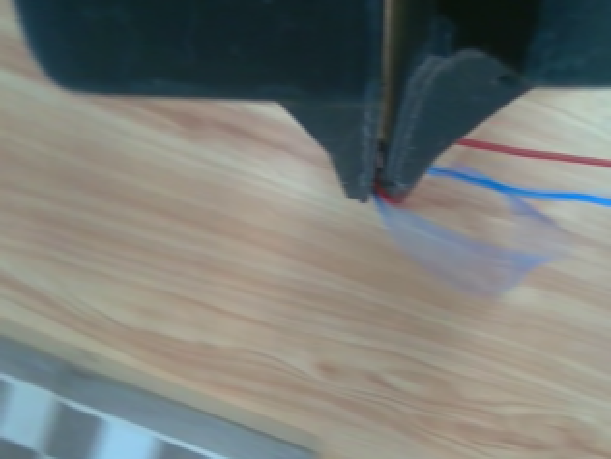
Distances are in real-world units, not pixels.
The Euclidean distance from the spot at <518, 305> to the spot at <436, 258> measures 5.3 cm.
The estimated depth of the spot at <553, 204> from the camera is 30.4 cm.
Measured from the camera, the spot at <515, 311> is 30.7 cm away.
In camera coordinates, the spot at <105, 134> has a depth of 33.6 cm.
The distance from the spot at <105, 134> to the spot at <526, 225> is 24.4 cm.
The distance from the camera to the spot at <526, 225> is 30.6 cm.
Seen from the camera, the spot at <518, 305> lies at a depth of 30.7 cm.
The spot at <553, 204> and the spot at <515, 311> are 6.3 cm apart.
